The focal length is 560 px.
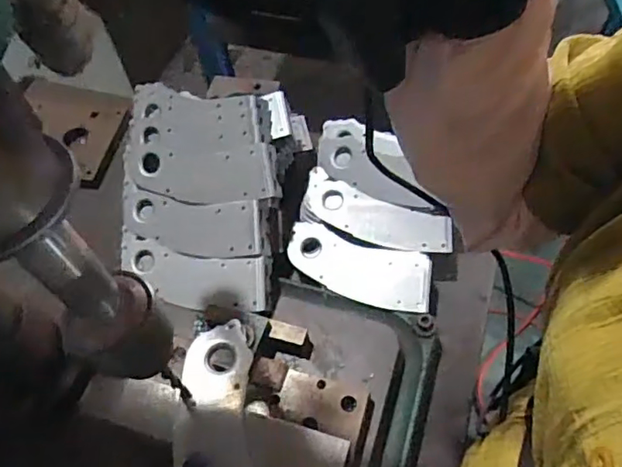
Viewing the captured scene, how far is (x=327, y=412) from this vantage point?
1.729ft

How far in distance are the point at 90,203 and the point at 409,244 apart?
0.477 meters

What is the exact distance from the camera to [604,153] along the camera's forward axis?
11.10 inches

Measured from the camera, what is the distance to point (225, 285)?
61.8 cm

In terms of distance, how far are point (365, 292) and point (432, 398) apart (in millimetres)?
136

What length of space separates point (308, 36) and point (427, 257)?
2.626ft

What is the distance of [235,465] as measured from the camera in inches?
16.25

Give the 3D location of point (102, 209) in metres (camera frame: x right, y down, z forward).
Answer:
(-0.310, -0.035, 0.835)

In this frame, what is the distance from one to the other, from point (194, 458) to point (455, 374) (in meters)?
0.329

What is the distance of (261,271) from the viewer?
615 millimetres

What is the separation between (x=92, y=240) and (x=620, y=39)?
29.14 inches

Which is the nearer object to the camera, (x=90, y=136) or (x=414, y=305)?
(x=414, y=305)

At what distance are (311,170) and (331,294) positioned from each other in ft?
0.556

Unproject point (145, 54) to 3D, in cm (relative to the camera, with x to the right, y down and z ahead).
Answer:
(-57.0, -61.4, 192.9)

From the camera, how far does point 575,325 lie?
254 millimetres

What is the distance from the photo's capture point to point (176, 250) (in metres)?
0.639

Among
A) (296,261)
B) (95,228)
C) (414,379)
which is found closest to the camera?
(414,379)

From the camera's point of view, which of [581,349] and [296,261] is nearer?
[581,349]

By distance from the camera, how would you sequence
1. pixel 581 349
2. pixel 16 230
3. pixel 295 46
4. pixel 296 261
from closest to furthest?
pixel 16 230, pixel 581 349, pixel 296 261, pixel 295 46

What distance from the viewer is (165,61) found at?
76.90 inches

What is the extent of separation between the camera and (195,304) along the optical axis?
2.037 ft

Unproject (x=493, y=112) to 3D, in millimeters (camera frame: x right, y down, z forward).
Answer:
(93, -61, 285)

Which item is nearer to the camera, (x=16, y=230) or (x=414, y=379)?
(x=16, y=230)
